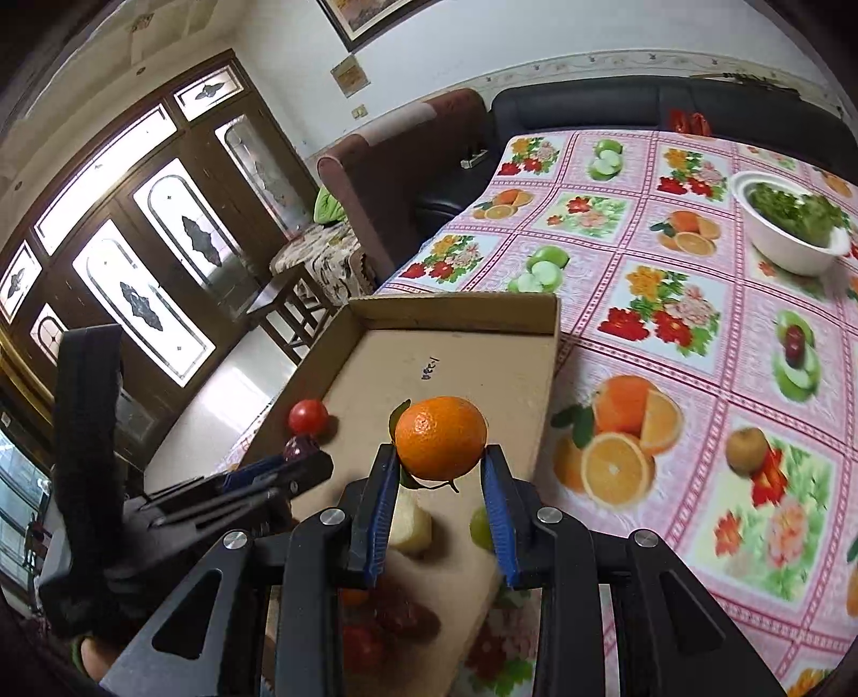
Which way, left or right in the camera's view, would the green fruit at pixel (549, 252) move if kicked on the side turned toward the red tomato at pixel (308, 417)?
right
With scissors working down from the picture's top, which of the red tomato at pixel (308, 417) or the green fruit at pixel (549, 252) do they reach first?
the green fruit
